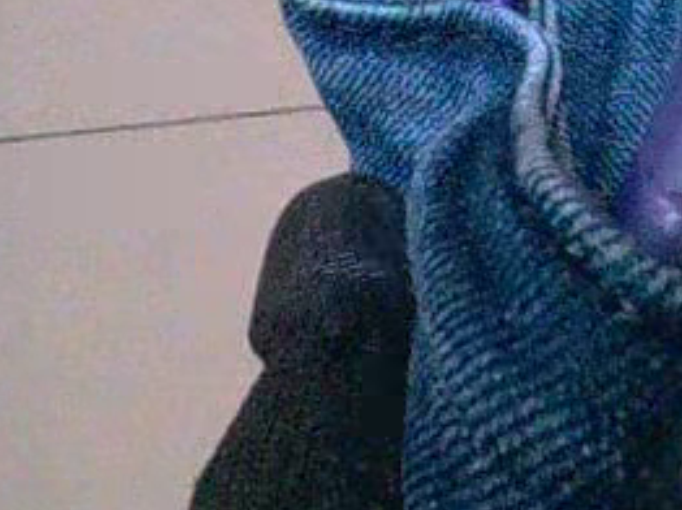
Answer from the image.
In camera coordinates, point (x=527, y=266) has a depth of 6 centimeters.
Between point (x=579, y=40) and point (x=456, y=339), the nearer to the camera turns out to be point (x=456, y=339).
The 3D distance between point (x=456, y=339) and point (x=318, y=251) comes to 2 centimeters.
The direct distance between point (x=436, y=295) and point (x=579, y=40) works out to 3 centimeters.
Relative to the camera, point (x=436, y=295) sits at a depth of 6 centimeters.
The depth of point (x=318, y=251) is 8 centimeters.
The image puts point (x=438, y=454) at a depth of 6 centimeters.
